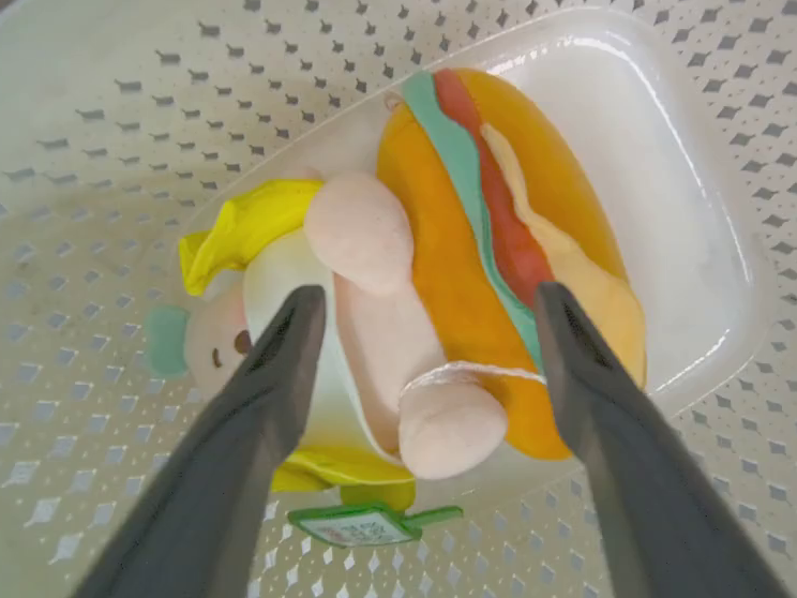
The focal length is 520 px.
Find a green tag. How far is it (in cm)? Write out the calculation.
Location: (369, 524)
Edges: (304, 530), (461, 515)
Span in the image = sqrt((461 - 304)**2 + (530 - 515)**2) = 158 px
Physical span ~ 5.9 cm
Depth = focal length * physical span / span in the image = 520 * 5.9 / 158 = 19.4 cm
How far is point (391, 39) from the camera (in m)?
0.172
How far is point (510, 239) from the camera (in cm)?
15.2
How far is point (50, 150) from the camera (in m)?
0.134
